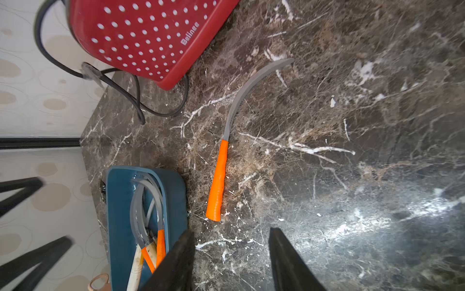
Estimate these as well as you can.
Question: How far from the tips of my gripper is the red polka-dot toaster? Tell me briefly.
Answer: 295 mm.

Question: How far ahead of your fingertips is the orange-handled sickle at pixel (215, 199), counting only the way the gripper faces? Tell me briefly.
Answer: Approximately 169 mm.

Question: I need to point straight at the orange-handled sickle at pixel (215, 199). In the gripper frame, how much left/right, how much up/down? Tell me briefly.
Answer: You'd move 33 mm to the left and 136 mm down.

